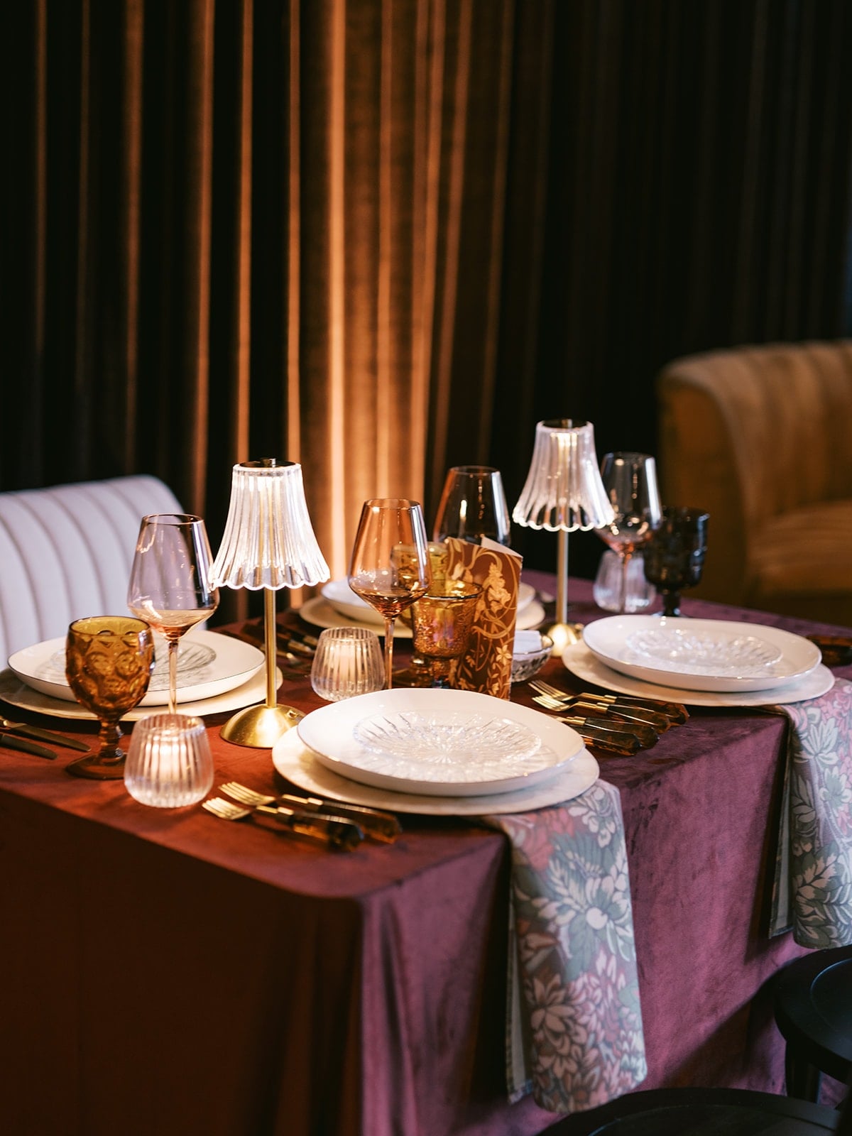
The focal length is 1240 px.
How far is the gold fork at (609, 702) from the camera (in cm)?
137.9
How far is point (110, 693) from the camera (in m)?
1.126
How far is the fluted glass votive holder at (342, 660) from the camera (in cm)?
133.9
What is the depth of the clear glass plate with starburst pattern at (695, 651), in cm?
153.6
